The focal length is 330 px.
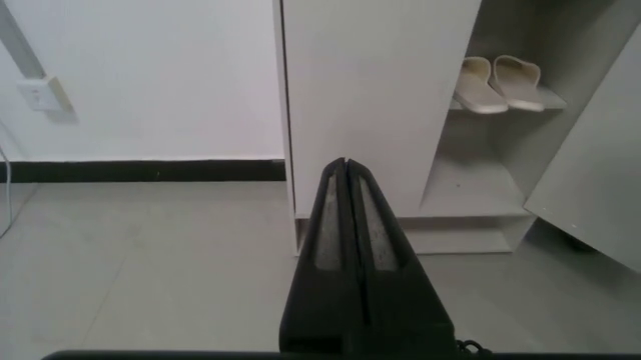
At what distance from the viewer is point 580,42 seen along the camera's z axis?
1.688 feet

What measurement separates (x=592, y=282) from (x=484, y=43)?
0.544m

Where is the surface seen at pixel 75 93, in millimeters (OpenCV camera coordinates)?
(-530, -197, 719)

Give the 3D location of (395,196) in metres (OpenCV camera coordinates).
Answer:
(0.135, 0.023, 0.584)

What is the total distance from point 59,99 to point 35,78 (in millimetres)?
53

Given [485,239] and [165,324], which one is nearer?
[165,324]

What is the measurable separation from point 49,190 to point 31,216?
8.9cm

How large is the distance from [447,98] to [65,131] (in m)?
0.845

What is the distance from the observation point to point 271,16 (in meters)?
0.615

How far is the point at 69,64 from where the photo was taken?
2.220 ft

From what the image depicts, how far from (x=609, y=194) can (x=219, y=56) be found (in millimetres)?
730

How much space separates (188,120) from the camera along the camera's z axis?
767 mm

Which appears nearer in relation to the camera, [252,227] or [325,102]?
[325,102]

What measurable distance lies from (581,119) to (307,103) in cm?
41.5

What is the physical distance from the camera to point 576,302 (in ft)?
2.125

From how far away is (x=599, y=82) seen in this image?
18.84 inches

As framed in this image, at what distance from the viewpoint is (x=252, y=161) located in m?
0.840

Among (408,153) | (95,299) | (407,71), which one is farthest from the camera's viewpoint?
(95,299)

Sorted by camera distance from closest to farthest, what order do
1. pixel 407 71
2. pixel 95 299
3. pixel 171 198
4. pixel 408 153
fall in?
pixel 407 71
pixel 408 153
pixel 95 299
pixel 171 198

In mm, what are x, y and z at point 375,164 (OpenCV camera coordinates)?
(91, -31, 530)

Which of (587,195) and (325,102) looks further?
(587,195)

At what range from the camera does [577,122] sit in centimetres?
50.2

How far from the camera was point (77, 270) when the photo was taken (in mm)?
696
